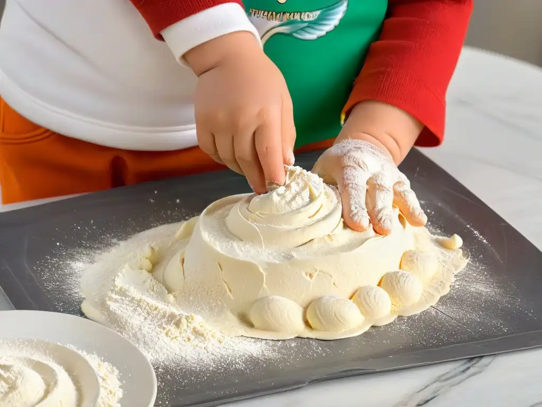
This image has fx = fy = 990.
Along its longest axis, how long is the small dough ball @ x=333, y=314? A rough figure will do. I'd guess 4 centimetres.
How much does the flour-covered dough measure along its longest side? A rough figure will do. It comes to about 28 centimetres.
